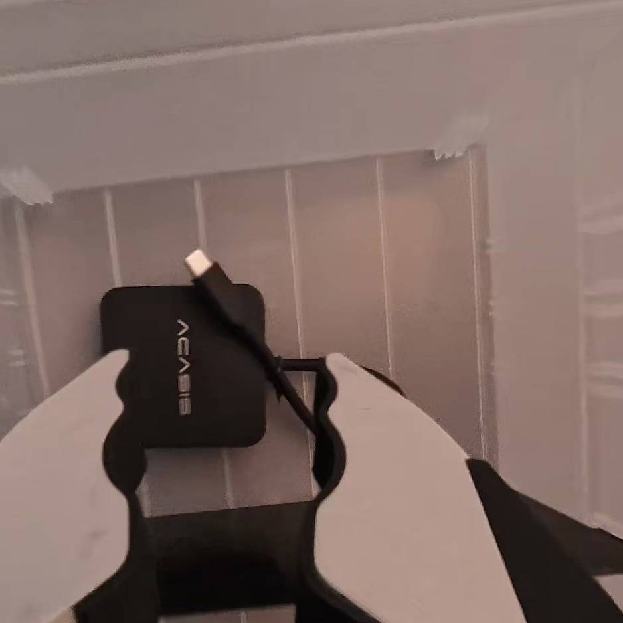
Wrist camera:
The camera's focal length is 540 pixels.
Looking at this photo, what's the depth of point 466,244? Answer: Estimated at 22.3 cm.
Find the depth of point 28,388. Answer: That's 19.7 cm.
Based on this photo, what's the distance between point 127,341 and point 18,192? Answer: Around 6.7 cm.
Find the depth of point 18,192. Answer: The camera is 19.0 cm from point 18,192.
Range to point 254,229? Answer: About 21.2 cm.
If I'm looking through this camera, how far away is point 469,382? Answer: Roughly 22.1 cm from the viewpoint.
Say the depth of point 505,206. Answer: Somewhere near 21.3 cm.
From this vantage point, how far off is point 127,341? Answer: It's 19.0 cm away.
